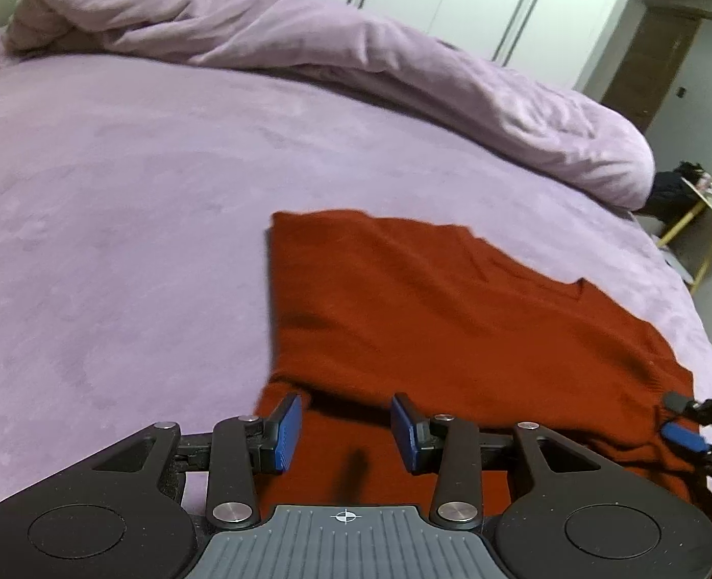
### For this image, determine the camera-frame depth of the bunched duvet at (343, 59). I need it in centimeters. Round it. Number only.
60

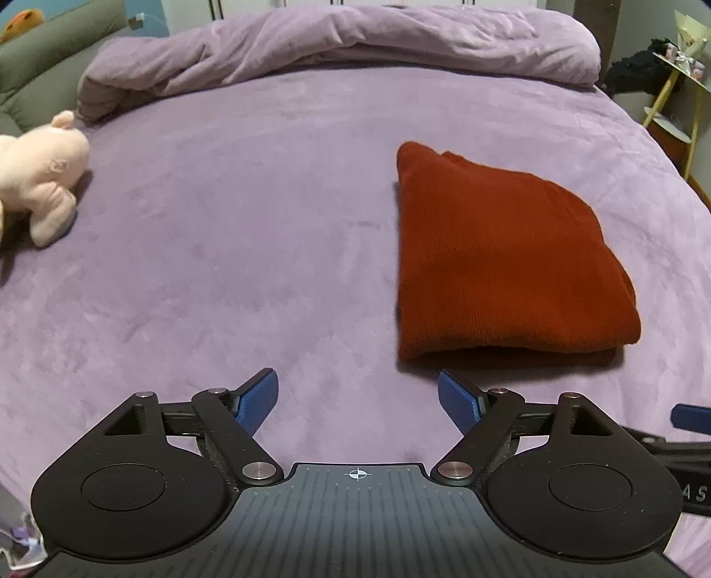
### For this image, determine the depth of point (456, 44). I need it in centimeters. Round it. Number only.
60

